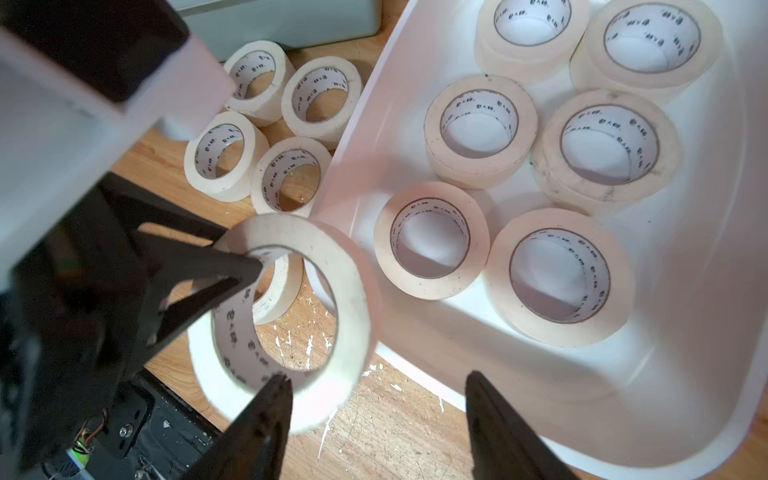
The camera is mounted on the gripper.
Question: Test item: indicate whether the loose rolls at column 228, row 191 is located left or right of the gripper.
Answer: Left.

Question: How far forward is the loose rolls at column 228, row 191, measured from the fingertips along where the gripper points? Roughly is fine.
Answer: 24 centimetres.

